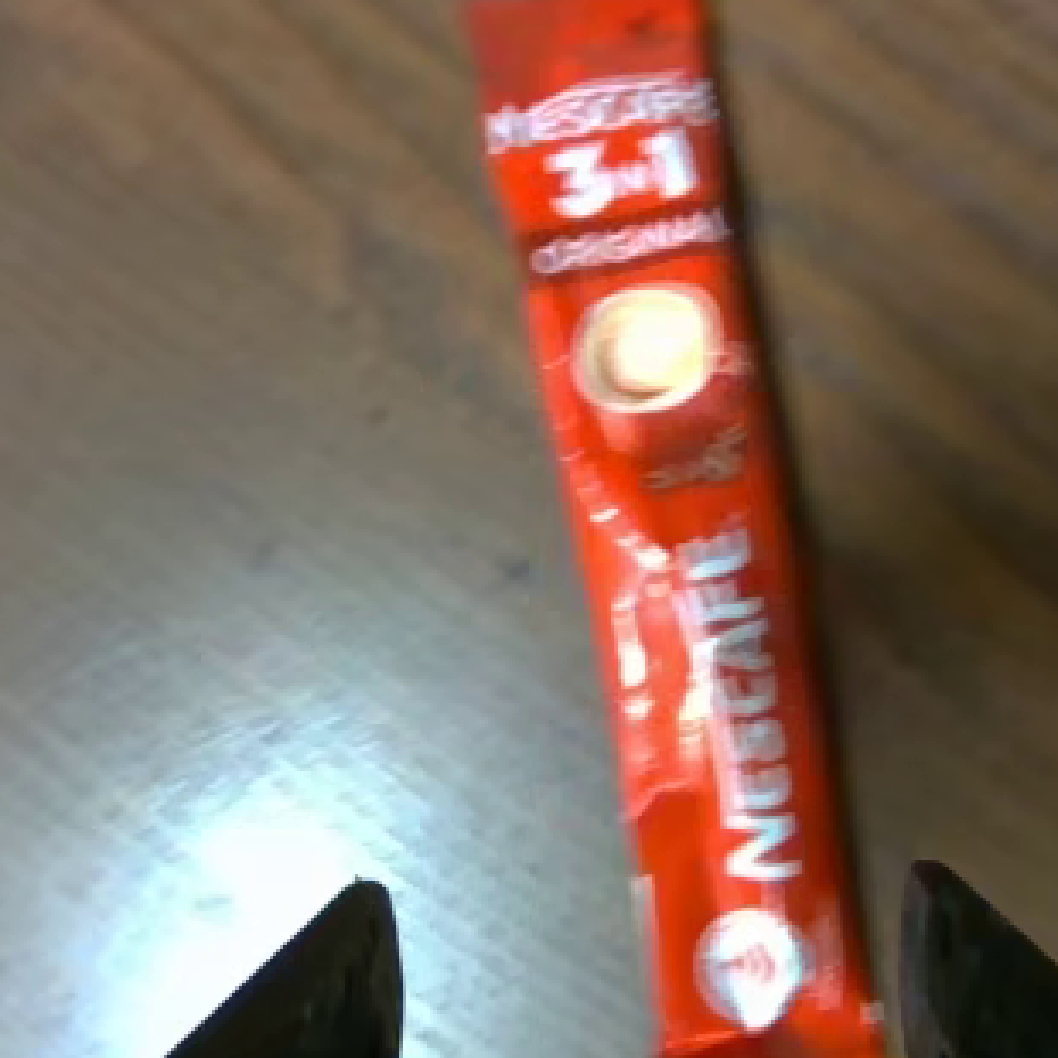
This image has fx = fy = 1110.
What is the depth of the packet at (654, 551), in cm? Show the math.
Actual size ~ 2.9 cm
Opposite edges: (580, 564), (789, 529)
Size in the image = sqrt((789 - 580)**2 + (564 - 529)**2) = 212 px
Depth = focal length * actual size / size in the image = 1110 * 2.9 / 212 = 15.2 cm
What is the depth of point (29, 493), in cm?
16.8
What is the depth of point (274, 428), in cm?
16.4
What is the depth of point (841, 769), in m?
0.157
